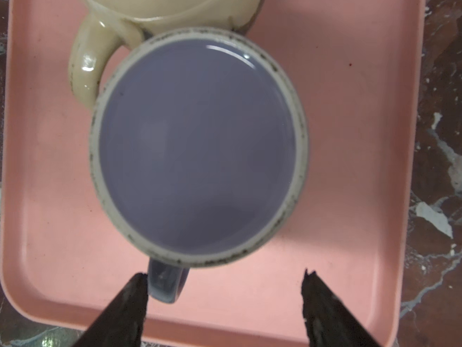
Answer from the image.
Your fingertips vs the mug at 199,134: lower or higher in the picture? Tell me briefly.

The fingertips are lower in the picture.

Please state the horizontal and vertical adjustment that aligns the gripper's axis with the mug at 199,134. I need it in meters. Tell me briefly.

Go 0.006 meters to the left and 0.056 meters up.

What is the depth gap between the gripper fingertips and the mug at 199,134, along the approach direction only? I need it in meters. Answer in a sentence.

Along where the gripper points, the separation between its tips and the mug at 199,134 is 0.012 meters.

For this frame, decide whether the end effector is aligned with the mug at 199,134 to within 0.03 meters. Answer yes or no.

no

